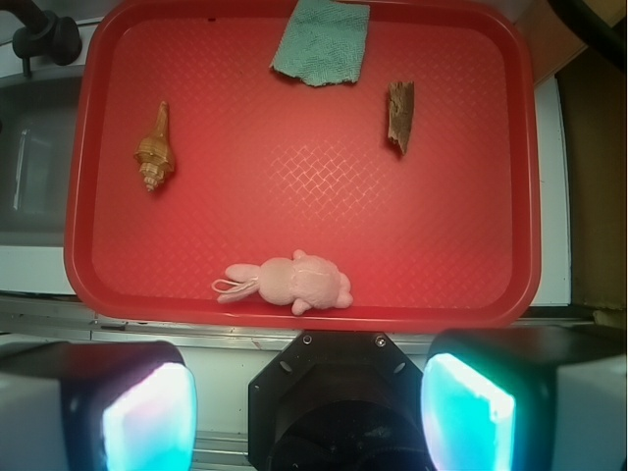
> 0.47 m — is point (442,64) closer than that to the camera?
Yes.
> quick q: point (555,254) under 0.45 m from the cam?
Yes.
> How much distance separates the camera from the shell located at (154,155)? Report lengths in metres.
0.271
